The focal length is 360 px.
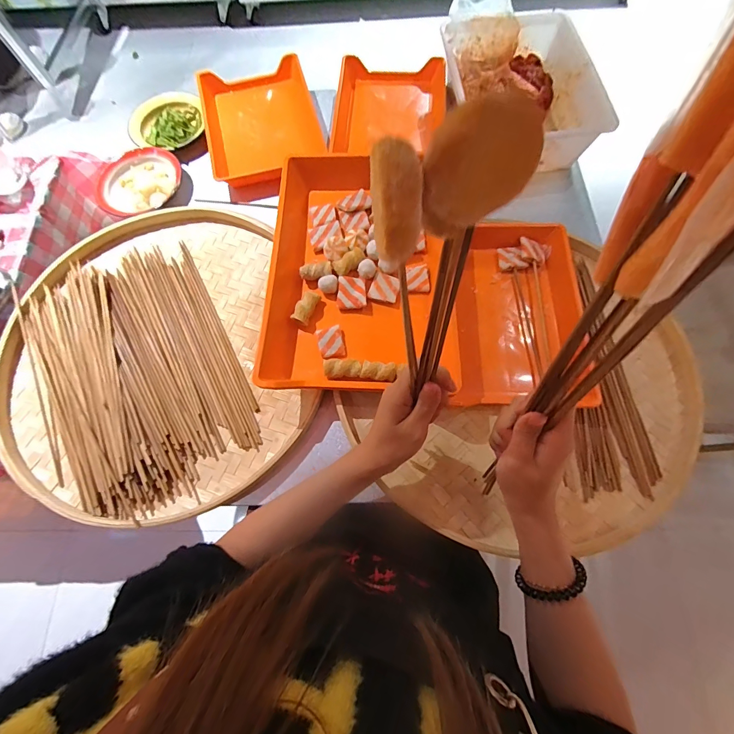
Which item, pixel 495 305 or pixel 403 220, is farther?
pixel 495 305

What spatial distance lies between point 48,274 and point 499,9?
905 millimetres

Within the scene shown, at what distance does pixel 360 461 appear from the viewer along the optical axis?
0.378 m

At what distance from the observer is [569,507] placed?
0.461 meters

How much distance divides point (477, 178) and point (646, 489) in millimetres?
500

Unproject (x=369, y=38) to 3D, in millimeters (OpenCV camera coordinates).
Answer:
(12, -1613, 1754)

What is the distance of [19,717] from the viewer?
0.592ft

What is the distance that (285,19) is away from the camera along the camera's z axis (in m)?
1.708

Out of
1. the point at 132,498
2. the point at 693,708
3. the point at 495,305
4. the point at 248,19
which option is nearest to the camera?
the point at 132,498

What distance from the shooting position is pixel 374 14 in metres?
1.685

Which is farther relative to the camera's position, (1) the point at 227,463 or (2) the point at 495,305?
(2) the point at 495,305

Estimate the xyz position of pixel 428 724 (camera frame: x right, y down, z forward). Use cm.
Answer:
(3.6, 20.6, 20.6)

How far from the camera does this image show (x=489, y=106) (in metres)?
0.128

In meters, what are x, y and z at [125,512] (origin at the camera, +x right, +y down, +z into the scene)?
(-0.315, 0.190, 0.466)

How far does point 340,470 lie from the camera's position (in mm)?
385

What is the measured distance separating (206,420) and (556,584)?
46.1cm

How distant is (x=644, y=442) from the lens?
0.477 meters

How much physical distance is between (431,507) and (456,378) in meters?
0.170

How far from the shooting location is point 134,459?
0.472m

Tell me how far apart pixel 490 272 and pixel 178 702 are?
578 mm

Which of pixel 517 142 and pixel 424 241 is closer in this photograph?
pixel 517 142

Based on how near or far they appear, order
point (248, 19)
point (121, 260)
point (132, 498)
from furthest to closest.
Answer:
point (248, 19) > point (121, 260) > point (132, 498)

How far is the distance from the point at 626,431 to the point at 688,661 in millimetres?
913
